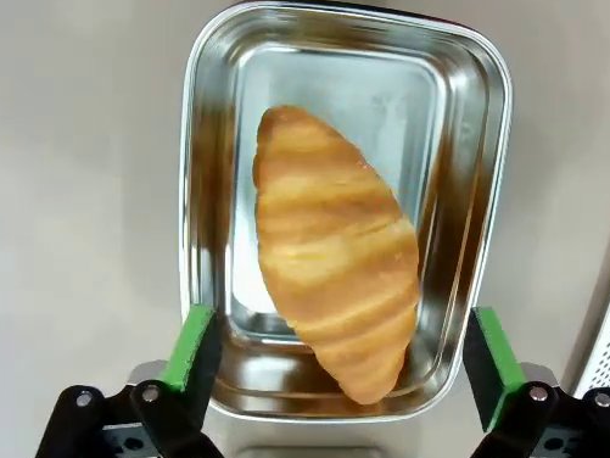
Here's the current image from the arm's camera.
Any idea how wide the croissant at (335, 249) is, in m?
approximately 0.068 m

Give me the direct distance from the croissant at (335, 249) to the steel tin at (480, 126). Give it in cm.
approximately 8.0 cm

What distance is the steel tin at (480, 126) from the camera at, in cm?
approximately 18.2 cm

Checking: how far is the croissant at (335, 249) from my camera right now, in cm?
approximately 17.5 cm

